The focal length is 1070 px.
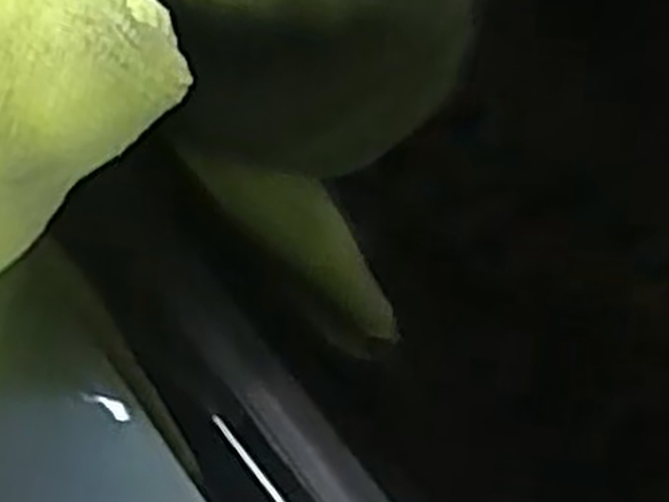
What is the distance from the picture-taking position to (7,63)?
15.1 cm

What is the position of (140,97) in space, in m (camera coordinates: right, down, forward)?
(-0.029, -0.023, 0.160)

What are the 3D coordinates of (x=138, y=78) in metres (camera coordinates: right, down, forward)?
(-0.029, -0.026, 0.157)

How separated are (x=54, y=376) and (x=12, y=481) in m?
0.03

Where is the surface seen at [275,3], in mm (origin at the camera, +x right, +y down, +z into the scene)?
(-11, -48, 204)

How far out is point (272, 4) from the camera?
20.4cm

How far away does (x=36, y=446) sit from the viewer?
24.3cm

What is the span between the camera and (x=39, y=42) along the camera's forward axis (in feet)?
0.49

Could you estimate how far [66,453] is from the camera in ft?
0.79

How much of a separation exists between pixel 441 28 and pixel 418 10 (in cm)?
1.2

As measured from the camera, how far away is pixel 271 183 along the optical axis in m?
0.30

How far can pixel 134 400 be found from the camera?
23.7 centimetres

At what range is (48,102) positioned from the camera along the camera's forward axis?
154 millimetres

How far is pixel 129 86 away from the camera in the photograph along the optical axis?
15.6 cm
